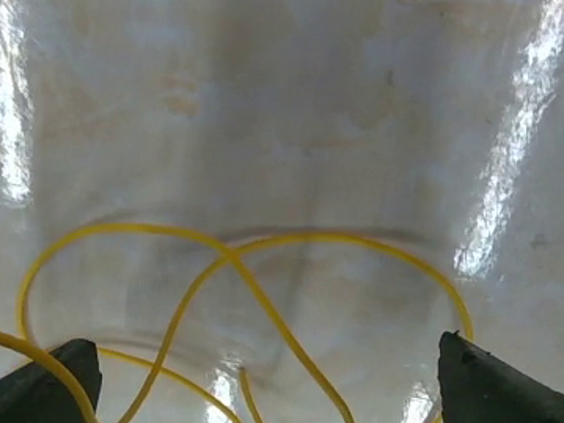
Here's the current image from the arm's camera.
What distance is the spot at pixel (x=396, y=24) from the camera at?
~13.0 centimeters
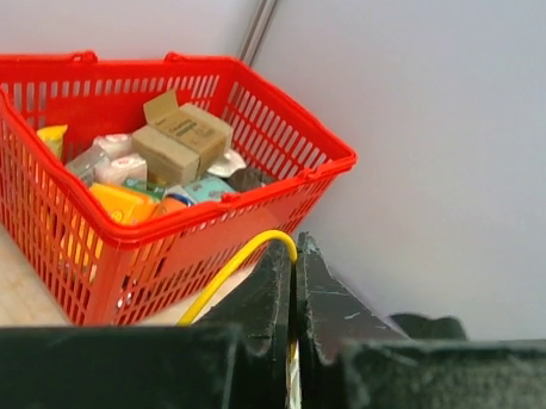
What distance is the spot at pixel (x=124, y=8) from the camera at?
~67.2 centimeters
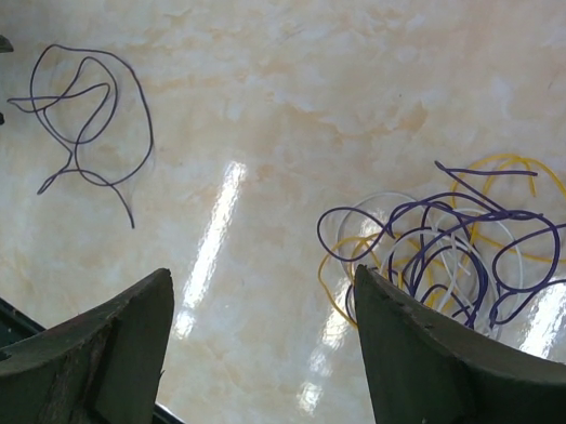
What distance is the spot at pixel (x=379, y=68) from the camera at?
~29.4 centimeters
